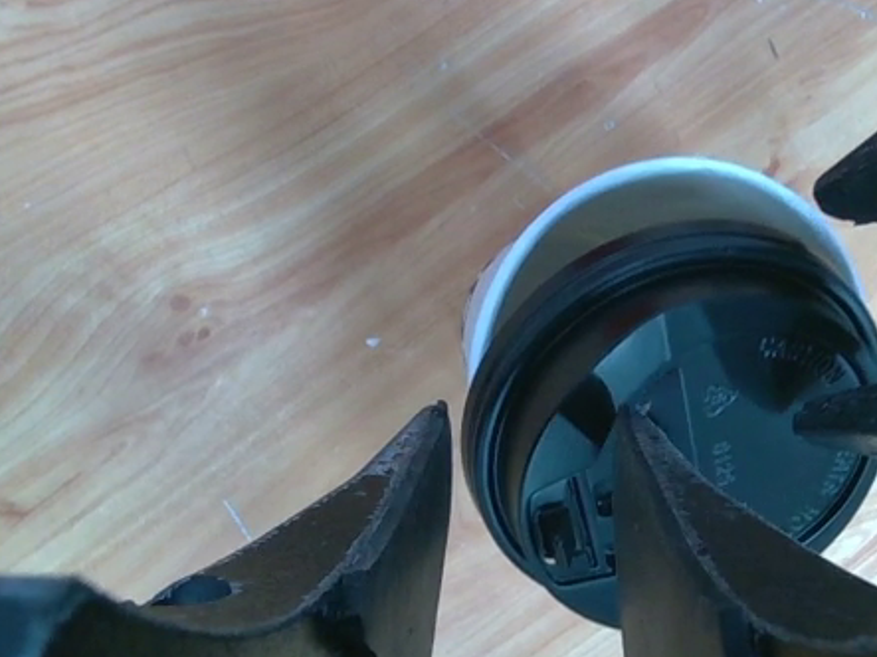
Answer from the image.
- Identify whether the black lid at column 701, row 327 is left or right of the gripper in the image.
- Right.
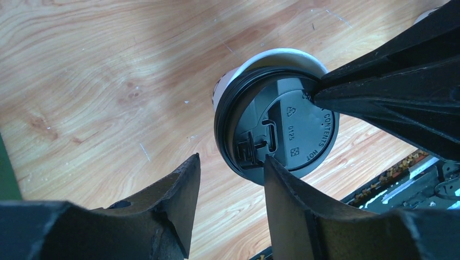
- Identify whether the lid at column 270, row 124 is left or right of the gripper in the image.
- Right.
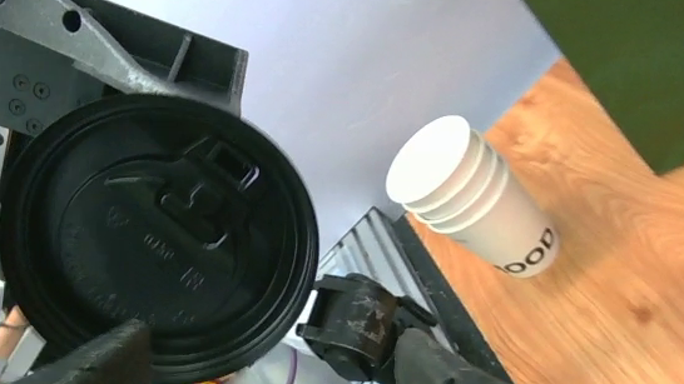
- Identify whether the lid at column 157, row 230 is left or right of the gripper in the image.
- Left.
